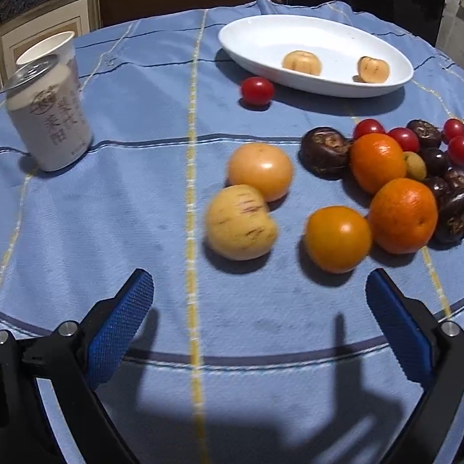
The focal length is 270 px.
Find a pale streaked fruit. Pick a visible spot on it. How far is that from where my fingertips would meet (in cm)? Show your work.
Where the fingertips would meet: pixel (258, 269), depth ≈ 13.1 cm
Pale streaked fruit: pixel (241, 222), depth ≈ 13.4 cm
Ahead = object depth − fingertip depth = 13.4 − 13.1 = 0.3 cm
Right of the fingertips ≈ -0.9 cm
Down from the fingertips ≈ -2.3 cm
Total distance = √(ahead² + right² + down²) = √(0.3² + (-0.9)² + (-2.3)²) = 2.5 cm
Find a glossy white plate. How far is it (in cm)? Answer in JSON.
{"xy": [253, 34], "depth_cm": 34.7}
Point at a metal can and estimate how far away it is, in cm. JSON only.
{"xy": [48, 114], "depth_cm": 15.3}
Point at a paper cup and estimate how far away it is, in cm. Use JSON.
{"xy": [50, 44], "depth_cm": 19.6}
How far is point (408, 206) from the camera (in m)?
0.14
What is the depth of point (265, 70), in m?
0.24
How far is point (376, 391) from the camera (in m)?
0.11
